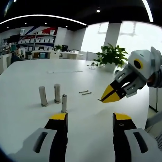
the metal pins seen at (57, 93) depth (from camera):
0.218 m
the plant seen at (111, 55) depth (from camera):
0.749 m
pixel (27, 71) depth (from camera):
0.422 m
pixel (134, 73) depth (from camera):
0.157 m
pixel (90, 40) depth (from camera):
3.672 m
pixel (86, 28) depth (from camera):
3.857 m
